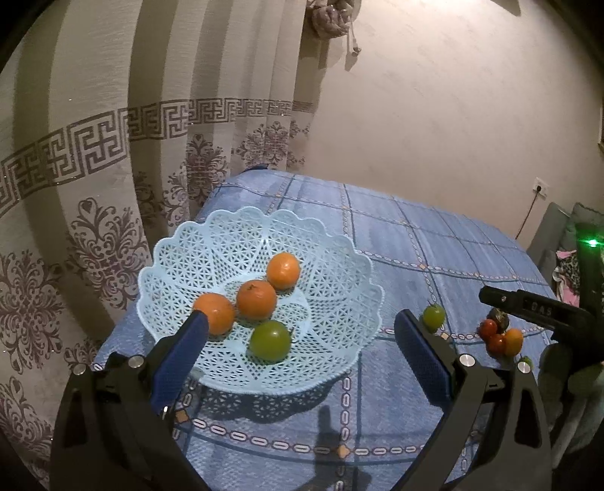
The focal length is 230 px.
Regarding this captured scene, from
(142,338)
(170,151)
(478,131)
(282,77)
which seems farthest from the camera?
(478,131)

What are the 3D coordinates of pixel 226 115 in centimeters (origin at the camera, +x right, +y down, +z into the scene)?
(-13.8, -25.0, 37.3)

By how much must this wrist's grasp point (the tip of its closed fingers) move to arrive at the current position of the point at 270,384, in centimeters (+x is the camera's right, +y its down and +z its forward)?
(-2.0, 6.0, 1.0)

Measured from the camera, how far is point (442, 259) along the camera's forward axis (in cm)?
35.3

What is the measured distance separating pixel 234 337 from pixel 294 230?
14.4 centimetres

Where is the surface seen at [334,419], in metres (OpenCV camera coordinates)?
(0.028, 0.138, 0.148)

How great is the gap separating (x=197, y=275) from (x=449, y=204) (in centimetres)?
130.6

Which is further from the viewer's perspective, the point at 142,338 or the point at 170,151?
the point at 170,151

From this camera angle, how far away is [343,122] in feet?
3.294

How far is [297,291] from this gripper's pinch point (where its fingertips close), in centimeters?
12.6

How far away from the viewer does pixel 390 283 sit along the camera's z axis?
0.289 metres

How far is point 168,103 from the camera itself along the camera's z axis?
20.5cm

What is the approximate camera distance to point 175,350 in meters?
0.074

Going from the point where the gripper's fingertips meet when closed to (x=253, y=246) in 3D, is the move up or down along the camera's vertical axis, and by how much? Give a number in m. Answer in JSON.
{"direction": "up", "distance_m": 0.037}

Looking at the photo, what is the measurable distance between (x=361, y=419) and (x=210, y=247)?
0.233 meters

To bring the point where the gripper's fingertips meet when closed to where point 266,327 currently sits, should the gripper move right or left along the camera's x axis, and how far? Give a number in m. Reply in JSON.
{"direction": "left", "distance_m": 0.027}

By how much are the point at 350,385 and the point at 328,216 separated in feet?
0.907

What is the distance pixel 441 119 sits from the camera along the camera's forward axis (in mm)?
869

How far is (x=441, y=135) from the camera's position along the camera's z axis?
2.994ft

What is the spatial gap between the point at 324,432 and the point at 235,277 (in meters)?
0.186

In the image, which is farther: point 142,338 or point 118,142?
point 142,338

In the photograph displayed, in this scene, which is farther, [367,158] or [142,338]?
[367,158]

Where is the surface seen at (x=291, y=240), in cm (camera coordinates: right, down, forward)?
(-1.0, -1.0, 28.2)

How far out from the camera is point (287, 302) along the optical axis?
24.0 cm

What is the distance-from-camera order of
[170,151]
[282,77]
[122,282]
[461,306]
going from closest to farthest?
[122,282], [170,151], [461,306], [282,77]

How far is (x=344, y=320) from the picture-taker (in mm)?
208

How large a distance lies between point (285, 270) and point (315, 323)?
6.3cm
